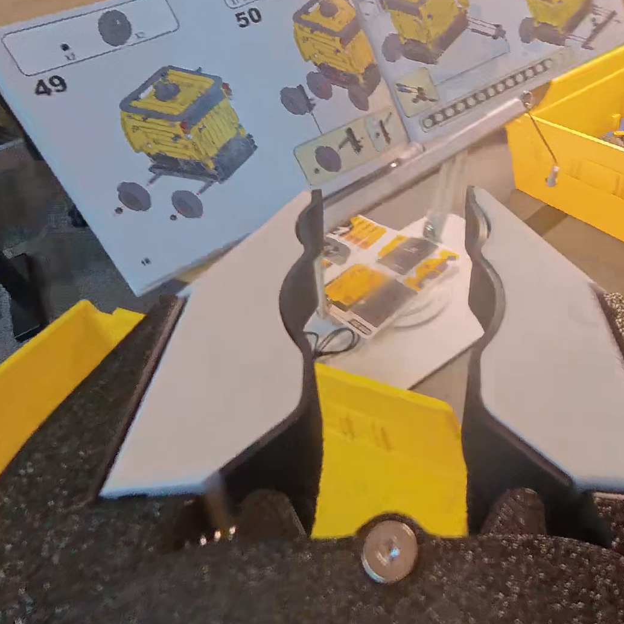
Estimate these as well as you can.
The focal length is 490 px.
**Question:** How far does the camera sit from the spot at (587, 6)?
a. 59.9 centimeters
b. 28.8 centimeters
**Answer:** b

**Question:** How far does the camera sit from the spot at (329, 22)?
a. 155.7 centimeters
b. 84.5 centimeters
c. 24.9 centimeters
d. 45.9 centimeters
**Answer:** c

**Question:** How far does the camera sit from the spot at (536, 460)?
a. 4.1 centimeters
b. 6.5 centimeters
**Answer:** b

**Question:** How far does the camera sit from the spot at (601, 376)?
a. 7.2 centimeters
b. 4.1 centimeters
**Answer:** a

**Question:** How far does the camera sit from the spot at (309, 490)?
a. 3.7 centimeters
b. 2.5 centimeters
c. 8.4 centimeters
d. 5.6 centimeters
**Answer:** c

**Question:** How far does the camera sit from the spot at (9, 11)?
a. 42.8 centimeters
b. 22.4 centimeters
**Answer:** b

